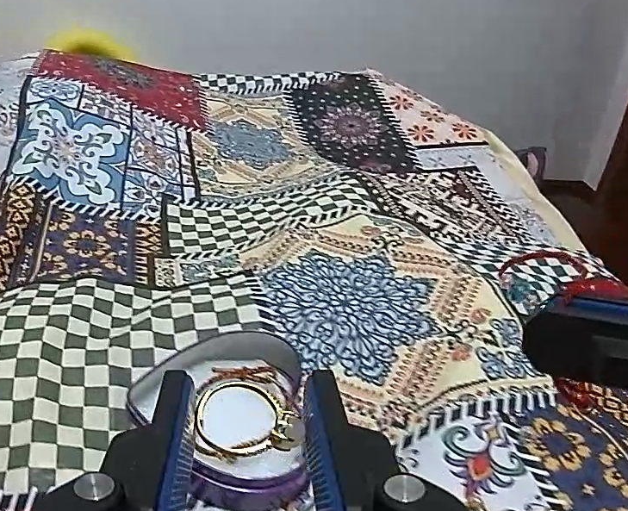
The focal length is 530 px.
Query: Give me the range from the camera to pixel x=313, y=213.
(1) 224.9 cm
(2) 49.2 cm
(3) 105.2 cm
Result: 2
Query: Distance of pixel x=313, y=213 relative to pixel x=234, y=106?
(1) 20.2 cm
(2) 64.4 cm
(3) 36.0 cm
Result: 3
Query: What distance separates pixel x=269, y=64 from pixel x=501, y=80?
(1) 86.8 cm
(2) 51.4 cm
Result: 1
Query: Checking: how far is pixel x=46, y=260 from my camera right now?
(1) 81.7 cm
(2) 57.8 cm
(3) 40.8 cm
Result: 3
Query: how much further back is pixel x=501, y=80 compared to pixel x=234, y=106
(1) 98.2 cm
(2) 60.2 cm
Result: 1
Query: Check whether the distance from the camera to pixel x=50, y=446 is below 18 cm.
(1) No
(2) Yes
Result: 1
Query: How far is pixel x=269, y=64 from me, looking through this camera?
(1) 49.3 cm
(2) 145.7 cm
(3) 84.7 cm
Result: 2
